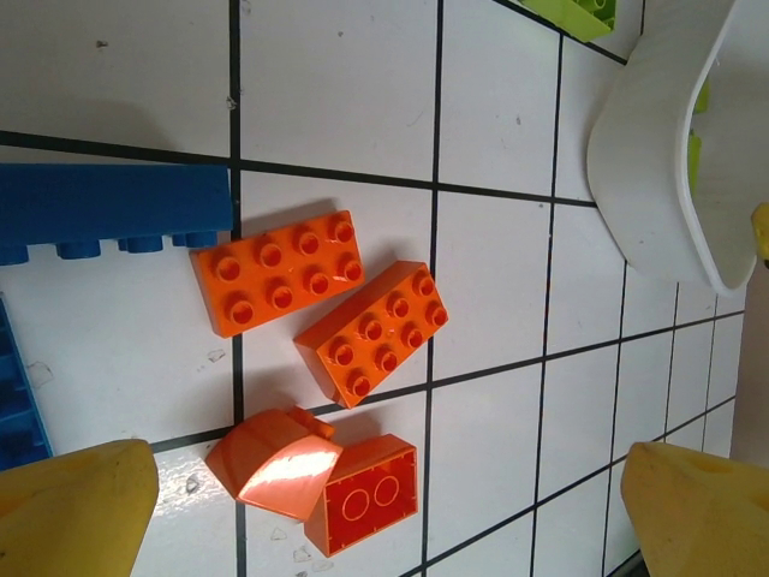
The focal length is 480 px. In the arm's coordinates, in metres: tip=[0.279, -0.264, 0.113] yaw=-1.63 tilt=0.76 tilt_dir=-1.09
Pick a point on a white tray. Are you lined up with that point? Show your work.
White tray: pixel (648, 180)
Going straight down, the gripper lands at: (208, 364)
Error right in the picture ≈ 0.236 m
Error up in the picture ≈ 0.080 m
Picture right, in the arm's axes = (cos(yaw), sin(yaw)) = (cos(-1.63), sin(-1.63)) = (-0.059, -0.998)
Picture up, in the arm's axes = (-sin(yaw), cos(yaw)) = (0.998, -0.059)
Move = error right * picture right + error up * picture up = 0.236 * (-0.059, -0.998) + 0.080 * (0.998, -0.059) = (0.066, -0.240) m
New position = tip + move = (0.279, -0.264) + (0.066, -0.240) = (0.345, -0.504) m
Length of the move = sqrt(0.066^2 + (-0.240)^2) = 0.249 m
Lined up (within 0.02 m)? 0.249 >= 0.02, so no
